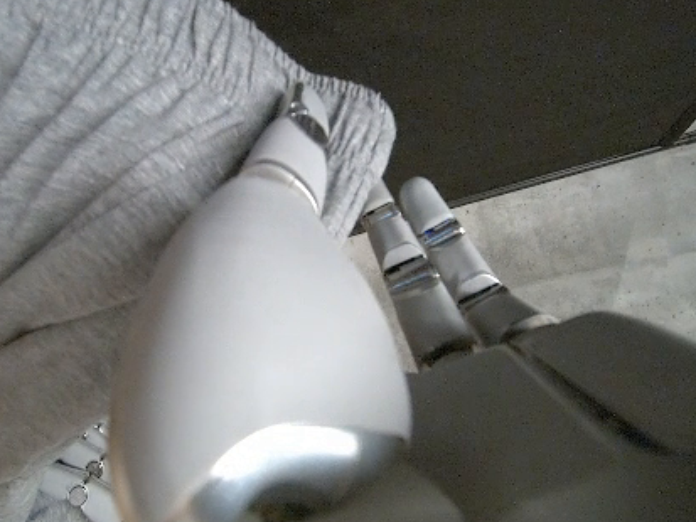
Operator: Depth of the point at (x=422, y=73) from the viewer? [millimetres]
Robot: I'd estimate 547 mm.
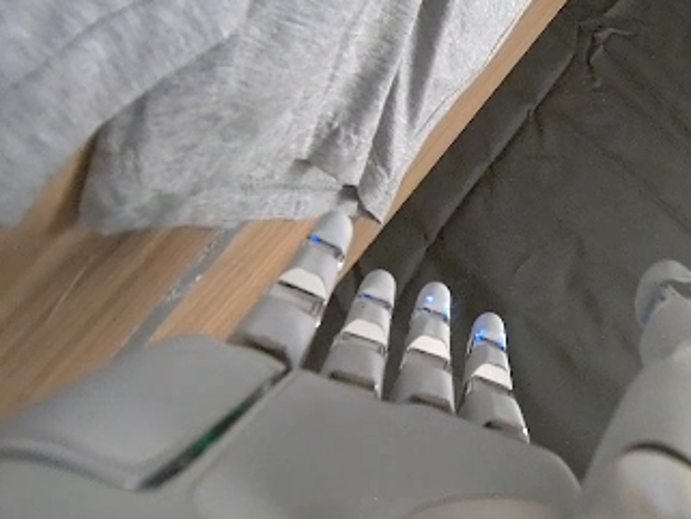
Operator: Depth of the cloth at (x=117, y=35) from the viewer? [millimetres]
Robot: I'd estimate 130 mm.
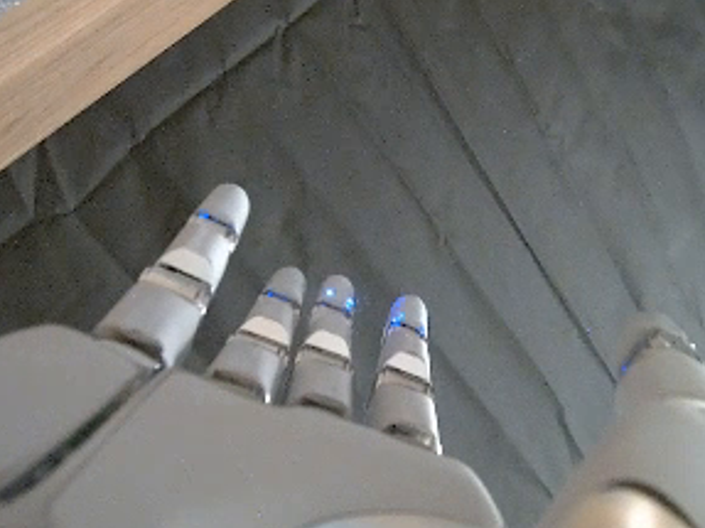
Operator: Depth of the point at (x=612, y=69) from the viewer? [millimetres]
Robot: I'd estimate 716 mm.
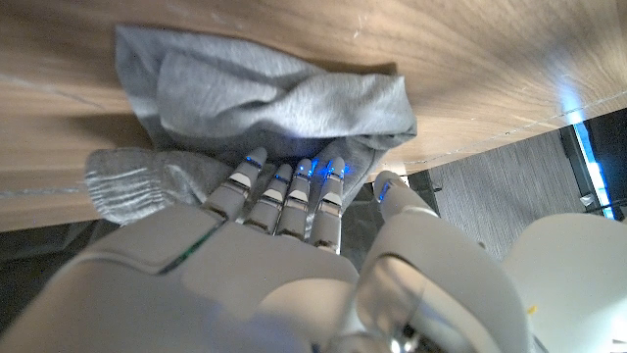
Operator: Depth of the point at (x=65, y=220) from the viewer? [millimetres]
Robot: I'd estimate 354 mm.
